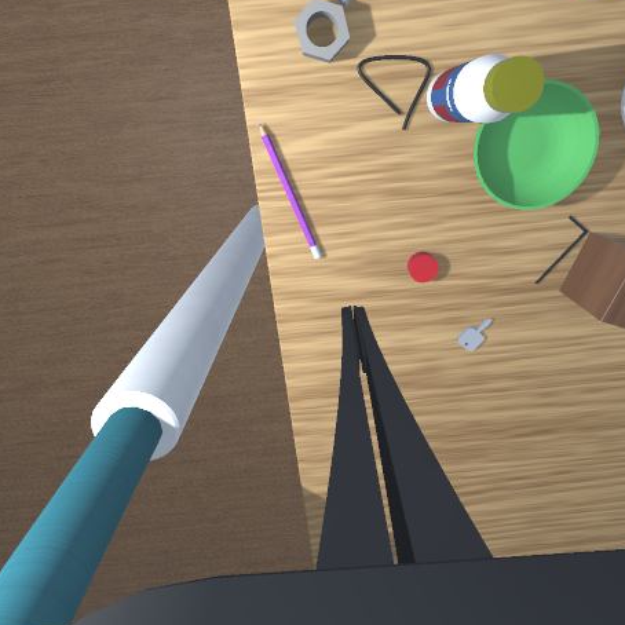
Projected onto the approach axis, the distance from the fingertips to the cap near (423, 267) comes to 22.8cm.
The side of the gripper that the key near (472, 336) is on is the right.
The TCP must translate sideways to align with the bowl near (538, 149), by 18.6cm right.
Ignoring sideways offset, the nut near (331, 14) is ahead of the fingertips along the tool axis by 22.3cm.
To bring the jaws onto the bowl near (538, 149) vertically in the wrist view, the gripper should travel 3.6cm up.
To center on the bottle near (486, 88), the arm must translate right.
Relative to where the gripper currently aims, the pencil near (289, 192) lies 3.7cm left and 0.0cm up.
Aligning the TCP with the cap near (423, 267) requires a shift to the right.
